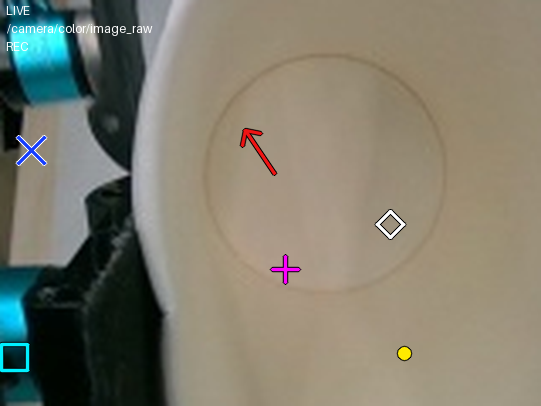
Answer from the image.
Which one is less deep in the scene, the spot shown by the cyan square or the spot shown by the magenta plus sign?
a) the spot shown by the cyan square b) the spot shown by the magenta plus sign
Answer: a)
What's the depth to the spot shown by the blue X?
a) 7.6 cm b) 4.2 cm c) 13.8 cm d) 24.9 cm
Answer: d)
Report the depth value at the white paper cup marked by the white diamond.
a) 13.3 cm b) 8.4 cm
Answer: a)
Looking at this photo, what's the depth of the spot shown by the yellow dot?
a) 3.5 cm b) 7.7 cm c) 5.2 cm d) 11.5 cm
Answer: d)
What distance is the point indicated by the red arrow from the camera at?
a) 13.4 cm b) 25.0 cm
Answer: a)
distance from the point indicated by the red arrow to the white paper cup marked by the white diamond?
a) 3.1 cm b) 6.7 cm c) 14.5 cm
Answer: a)
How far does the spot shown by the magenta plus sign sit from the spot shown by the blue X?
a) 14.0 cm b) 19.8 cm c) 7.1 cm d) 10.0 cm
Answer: a)
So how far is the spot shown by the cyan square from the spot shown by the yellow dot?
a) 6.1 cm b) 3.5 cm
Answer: a)
